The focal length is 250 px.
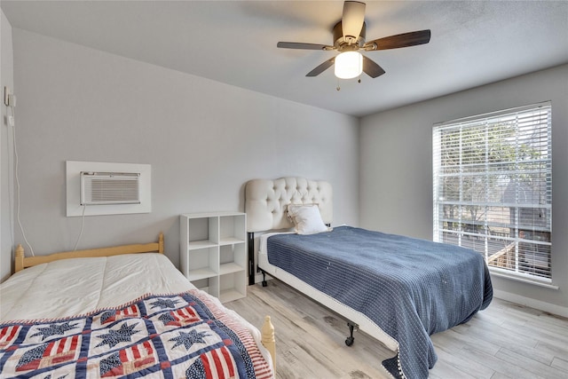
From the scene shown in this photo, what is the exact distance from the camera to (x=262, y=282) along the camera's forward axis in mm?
3215

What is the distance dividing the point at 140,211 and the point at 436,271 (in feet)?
8.62

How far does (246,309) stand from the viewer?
257cm

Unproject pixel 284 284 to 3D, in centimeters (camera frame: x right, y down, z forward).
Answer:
(1, 108, 289)

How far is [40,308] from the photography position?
1.26 meters

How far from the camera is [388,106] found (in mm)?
3779

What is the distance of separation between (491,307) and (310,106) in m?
3.26

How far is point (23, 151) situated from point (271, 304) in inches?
99.4

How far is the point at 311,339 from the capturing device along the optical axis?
6.77 feet

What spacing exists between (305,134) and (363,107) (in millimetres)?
1001

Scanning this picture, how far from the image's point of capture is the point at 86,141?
2223mm

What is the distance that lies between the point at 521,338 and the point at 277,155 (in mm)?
2995

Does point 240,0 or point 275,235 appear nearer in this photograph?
point 240,0

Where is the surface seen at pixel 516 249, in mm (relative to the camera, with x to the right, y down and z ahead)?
(2561, 663, 2787)

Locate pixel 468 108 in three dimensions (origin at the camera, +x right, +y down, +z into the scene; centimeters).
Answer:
(227, -99, 312)

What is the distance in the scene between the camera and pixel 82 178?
6.98 ft

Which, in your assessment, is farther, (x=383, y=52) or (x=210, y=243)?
(x=210, y=243)

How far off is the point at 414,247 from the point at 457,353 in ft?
3.02

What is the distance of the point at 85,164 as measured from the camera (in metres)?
2.21

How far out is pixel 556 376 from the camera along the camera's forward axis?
1.69 m

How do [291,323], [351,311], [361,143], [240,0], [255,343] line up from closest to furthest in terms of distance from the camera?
[255,343], [240,0], [351,311], [291,323], [361,143]

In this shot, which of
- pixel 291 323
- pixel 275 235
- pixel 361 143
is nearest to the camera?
pixel 291 323
